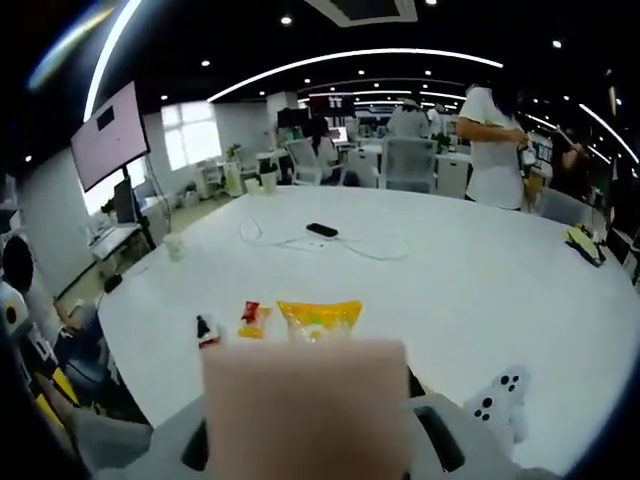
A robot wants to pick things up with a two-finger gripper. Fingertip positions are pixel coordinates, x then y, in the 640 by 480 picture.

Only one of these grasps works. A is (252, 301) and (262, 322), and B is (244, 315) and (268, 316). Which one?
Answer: B

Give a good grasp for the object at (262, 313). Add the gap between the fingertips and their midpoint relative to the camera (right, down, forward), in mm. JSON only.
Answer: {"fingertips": [[237, 320], [269, 319]], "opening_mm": 67, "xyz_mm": [-138, 141, 377]}

